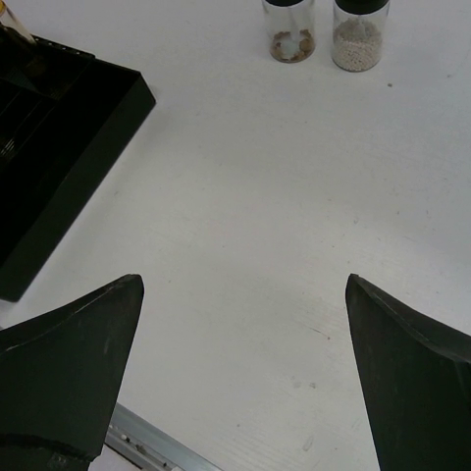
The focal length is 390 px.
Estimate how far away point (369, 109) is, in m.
0.48
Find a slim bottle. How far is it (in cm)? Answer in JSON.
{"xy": [288, 17], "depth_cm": 46.2}
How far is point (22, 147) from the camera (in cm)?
47.4
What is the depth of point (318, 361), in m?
0.38
